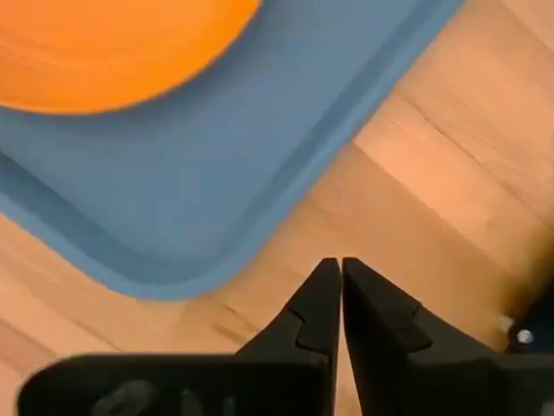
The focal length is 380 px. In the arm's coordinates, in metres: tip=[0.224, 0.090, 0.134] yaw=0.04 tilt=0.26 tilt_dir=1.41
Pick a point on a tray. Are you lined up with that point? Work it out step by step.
Tray: at (155, 186)
Where the gripper would land: (314, 213)
Gap right in the image ≈ -0.103 m
Gap up in the image ≈ 0.018 m
Image right, in the arm's axes = (cos(yaw), sin(yaw)) = (cos(0.04), sin(0.04)) = (0.999, 0.040)
Image up, in the arm's axes = (-sin(yaw), cos(yaw)) = (-0.040, 0.999)
Move = gap right × image right + gap up × image up = -0.103 × (0.999, 0.040) + 0.018 × (-0.040, 0.999) = (-0.104, 0.014) m
Target = tip + move = (0.224, 0.090) + (-0.104, 0.014) = (0.120, 0.104) m
Length of the move = √((-0.104)² + 0.014²) = 0.105 m
Lined up (within 0.02 m)? 0.105 ≥ 0.02, so no
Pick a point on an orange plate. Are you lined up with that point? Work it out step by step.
Orange plate: at (60, 57)
Where the gripper would land: (314, 213)
Gap right in the image ≈ -0.148 m
Gap up in the image ≈ 0.095 m
Image right, in the arm's axes = (cos(yaw), sin(yaw)) = (cos(0.04), sin(0.04)) = (0.999, 0.040)
Image up, in the arm's axes = (-sin(yaw), cos(yaw)) = (-0.040, 0.999)
Move = gap right × image right + gap up × image up = -0.148 × (0.999, 0.040) + 0.095 × (-0.040, 0.999) = (-0.152, 0.089) m
Target = tip + move = (0.224, 0.090) + (-0.152, 0.089) = (0.072, 0.179) m
Length of the move = √((-0.152)² + 0.089²) = 0.176 m
Lined up (within 0.02 m)? 0.176 ≥ 0.02, so no
